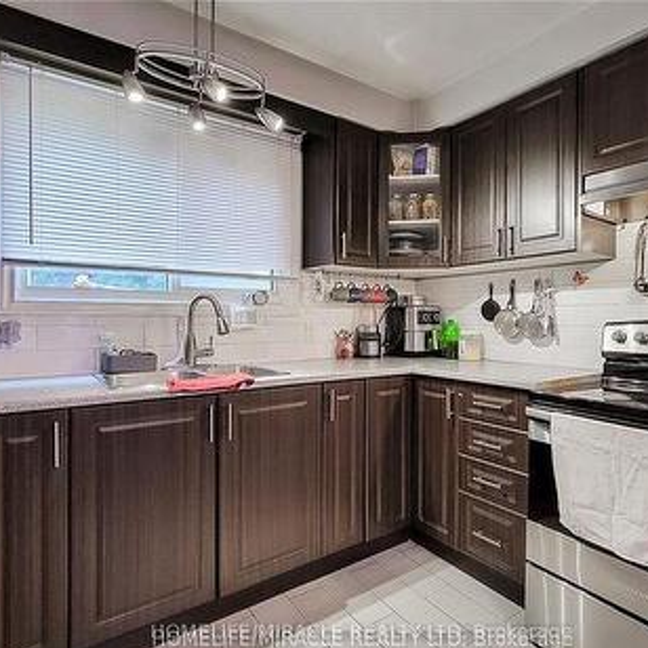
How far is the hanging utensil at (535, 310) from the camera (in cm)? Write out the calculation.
Edge pixels: (533, 281), (536, 343)
Real span ≈ 33.0 cm
Span in the image = √((536 - 533)² + (343 - 281)²) = 62 px
Focal length ≈ 480 px
Distance = focal length · real span / span in the image = 480 · 33.0 / 62 = 255.5 cm
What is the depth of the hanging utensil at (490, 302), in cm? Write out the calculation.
Edge pixels: (493, 285), (482, 317)
Real span ≈ 20.2 cm
Span in the image = √((493 - 482)² + (317 - 285)²) = 34 px
Distance = focal length · real span / span in the image = 480 · 20.2 / 34 = 285.2 cm
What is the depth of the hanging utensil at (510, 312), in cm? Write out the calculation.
Edge pixels: (511, 279), (517, 342)
Real span ≈ 35.4 cm
Span in the image = √((517 - 511)² + (342 - 279)²) = 63 px
Distance = focal length · real span / span in the image = 480 · 35.4 / 63 = 269.7 cm
